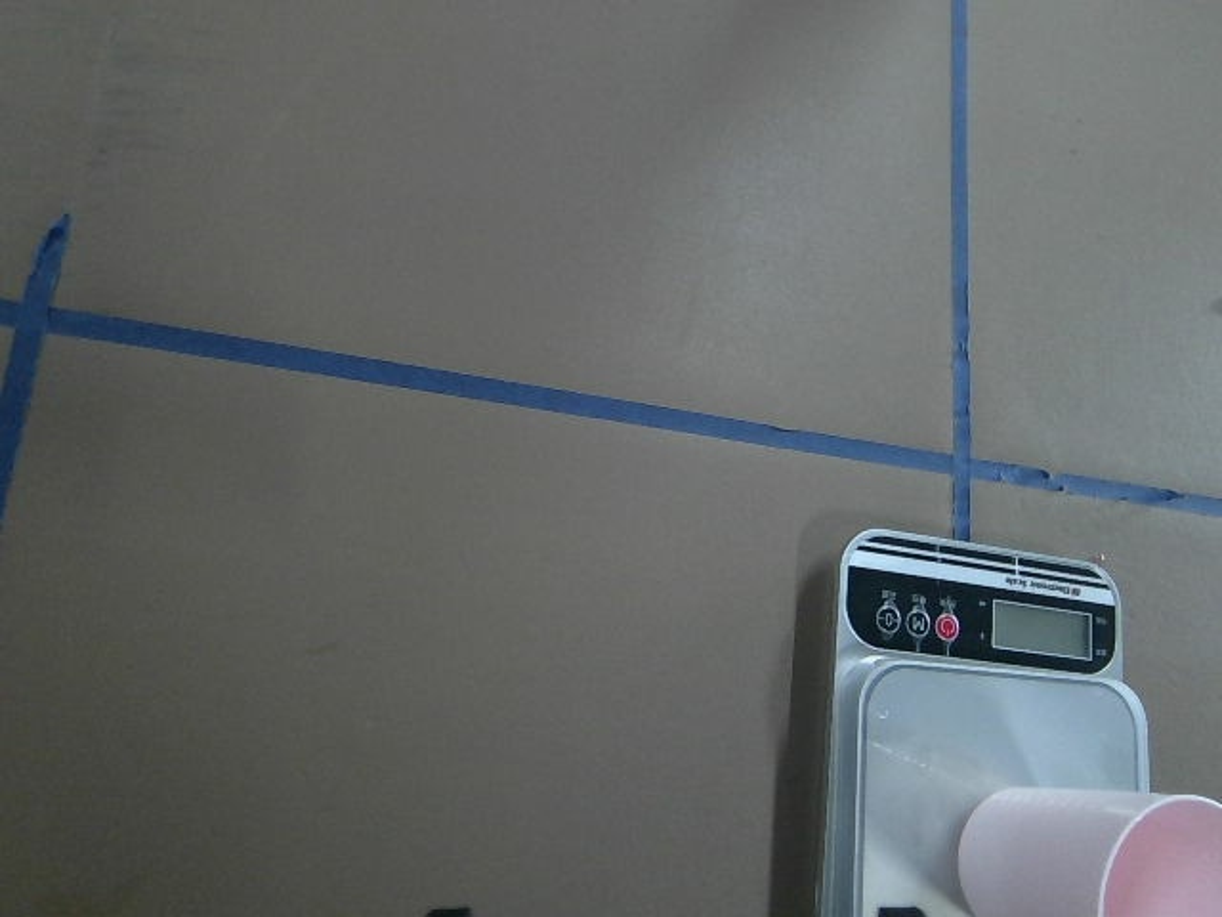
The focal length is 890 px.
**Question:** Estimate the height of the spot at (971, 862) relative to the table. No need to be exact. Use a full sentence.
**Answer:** Relative to the table, the height of the spot at (971, 862) is 45 mm.

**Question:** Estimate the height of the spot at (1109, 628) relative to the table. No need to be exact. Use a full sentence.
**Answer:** Relative to the table, the height of the spot at (1109, 628) is 18 mm.

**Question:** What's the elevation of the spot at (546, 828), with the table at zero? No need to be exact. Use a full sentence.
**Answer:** Relative to the table, the height of the spot at (546, 828) is 0 mm.

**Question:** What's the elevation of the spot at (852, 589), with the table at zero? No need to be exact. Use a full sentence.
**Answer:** Relative to the table, the height of the spot at (852, 589) is 15 mm.

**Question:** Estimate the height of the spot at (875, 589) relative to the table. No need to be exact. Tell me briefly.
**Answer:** The spot at (875, 589) is 16 mm above the table.

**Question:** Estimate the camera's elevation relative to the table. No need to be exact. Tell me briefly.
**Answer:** The lens's height over the table is 353 mm.

